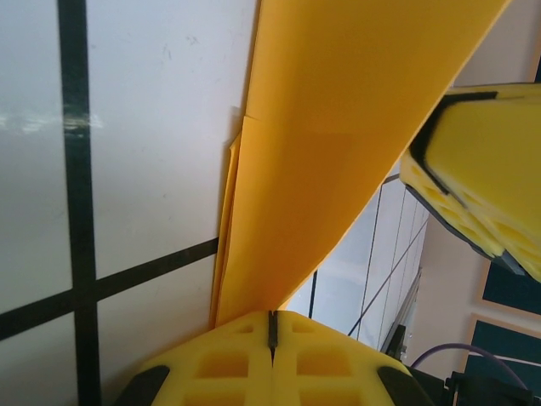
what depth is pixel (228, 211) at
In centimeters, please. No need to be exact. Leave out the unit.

8

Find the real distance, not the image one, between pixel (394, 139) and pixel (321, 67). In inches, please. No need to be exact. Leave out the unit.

1

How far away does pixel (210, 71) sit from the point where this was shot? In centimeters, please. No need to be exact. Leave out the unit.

7

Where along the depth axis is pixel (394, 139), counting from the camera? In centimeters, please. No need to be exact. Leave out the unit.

8

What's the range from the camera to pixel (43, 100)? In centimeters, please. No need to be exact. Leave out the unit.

4

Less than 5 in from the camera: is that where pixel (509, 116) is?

Yes.

